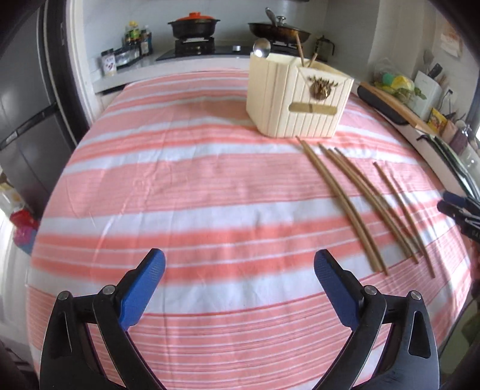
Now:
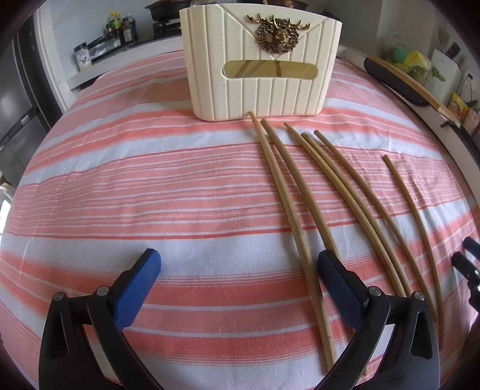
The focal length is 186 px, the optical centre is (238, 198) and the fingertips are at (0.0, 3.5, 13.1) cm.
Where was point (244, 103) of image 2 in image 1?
[294, 128]
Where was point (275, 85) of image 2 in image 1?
[313, 118]
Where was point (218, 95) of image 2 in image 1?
[282, 122]
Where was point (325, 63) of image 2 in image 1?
[341, 105]
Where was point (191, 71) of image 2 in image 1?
[268, 105]
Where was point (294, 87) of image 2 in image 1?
[323, 120]
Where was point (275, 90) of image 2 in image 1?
[312, 121]
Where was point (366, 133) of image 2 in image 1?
[362, 148]
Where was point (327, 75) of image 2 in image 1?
[341, 113]
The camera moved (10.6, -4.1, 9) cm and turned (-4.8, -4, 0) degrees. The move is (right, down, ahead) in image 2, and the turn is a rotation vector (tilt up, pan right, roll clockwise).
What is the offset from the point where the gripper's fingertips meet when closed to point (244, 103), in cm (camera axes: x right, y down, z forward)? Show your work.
In image 1: (294, 128)
Lens distortion: too large to triangulate
Depth ≈ 17.2 cm
Right of the camera ≈ 0.6 cm
Down from the camera ≈ -9.7 cm
From the fingertips = (right, down, depth) - fingertips = (0.6, -9.7, 17.2) - (0.0, 3.5, 13.1) = (0.6, -13.2, 4.1) cm
Between the fingers? no
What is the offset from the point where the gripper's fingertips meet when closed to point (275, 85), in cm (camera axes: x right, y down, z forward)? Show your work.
In image 1: (313, 118)
Lens distortion: too large to triangulate
Depth ≈ 15.8 cm
Right of the camera ≈ 3.7 cm
Down from the camera ≈ -11.3 cm
From the fingertips = (right, down, depth) - fingertips = (3.7, -11.3, 15.8) - (0.0, 3.5, 13.1) = (3.7, -14.8, 2.7) cm
Between the fingers? no
